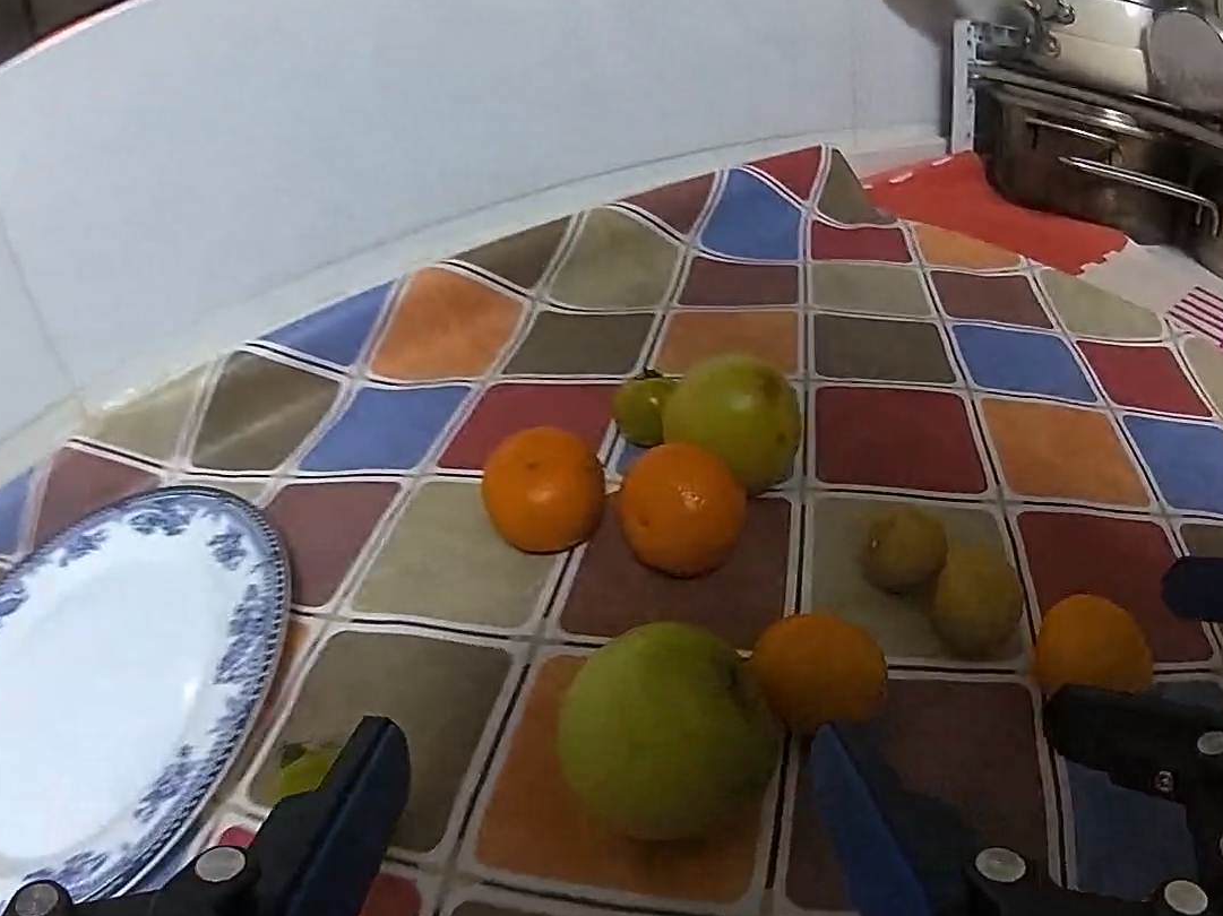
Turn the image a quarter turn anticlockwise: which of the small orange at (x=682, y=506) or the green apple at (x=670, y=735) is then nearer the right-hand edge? the green apple
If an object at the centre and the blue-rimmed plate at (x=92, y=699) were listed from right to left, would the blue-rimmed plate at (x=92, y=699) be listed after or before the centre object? after
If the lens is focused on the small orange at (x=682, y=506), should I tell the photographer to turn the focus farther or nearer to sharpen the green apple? nearer
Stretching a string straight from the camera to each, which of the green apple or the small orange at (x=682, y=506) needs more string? the small orange
